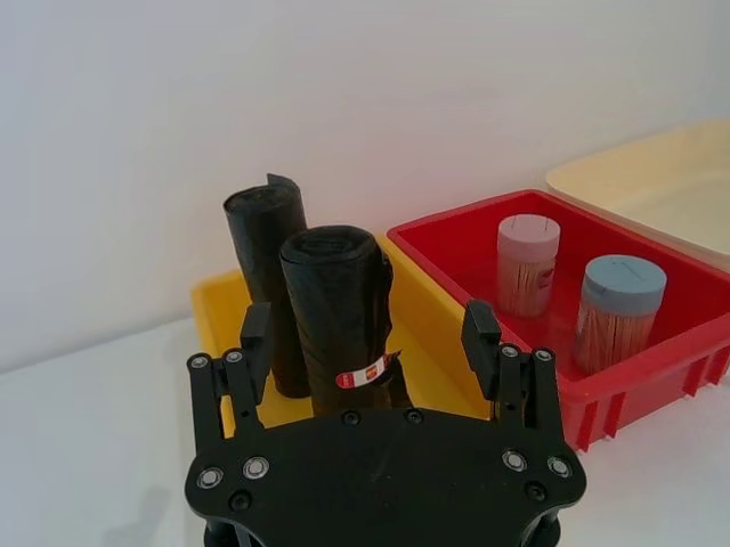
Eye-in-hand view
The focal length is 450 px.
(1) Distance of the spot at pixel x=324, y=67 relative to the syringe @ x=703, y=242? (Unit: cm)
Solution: I don't see any syringe in this image.
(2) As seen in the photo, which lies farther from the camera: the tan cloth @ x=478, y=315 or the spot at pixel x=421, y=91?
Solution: I can't find the tan cloth in this picture.
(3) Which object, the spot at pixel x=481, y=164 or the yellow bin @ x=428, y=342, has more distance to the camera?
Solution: The spot at pixel x=481, y=164 sits farther back.
